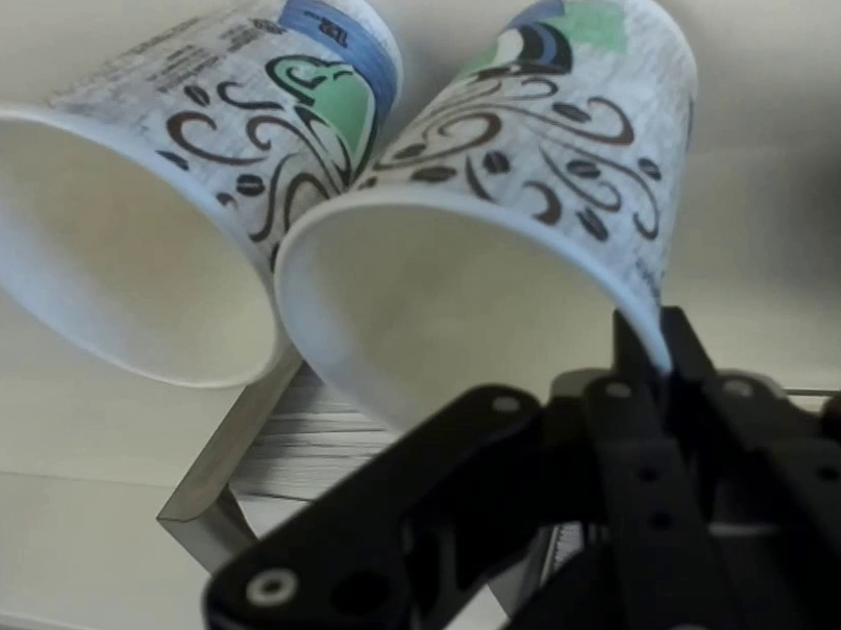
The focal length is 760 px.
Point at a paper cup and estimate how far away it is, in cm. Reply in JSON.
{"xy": [169, 162], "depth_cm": 16.2}
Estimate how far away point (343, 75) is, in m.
0.23
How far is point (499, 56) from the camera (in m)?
0.19
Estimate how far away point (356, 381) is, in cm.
18.9
